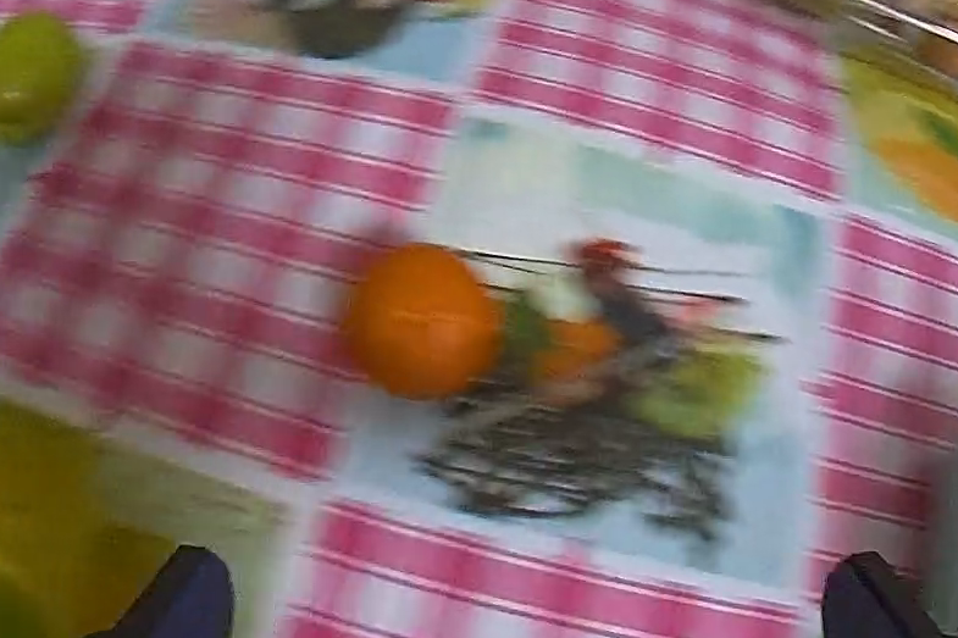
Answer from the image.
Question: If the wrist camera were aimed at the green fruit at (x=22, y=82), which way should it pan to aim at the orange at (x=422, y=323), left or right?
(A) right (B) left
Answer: A

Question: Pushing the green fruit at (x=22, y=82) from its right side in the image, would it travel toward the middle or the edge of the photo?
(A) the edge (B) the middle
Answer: A

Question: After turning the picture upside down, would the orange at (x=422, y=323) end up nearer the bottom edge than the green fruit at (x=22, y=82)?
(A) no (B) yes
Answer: A

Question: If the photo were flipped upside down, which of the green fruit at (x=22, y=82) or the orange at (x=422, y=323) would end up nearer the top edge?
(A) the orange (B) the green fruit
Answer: A

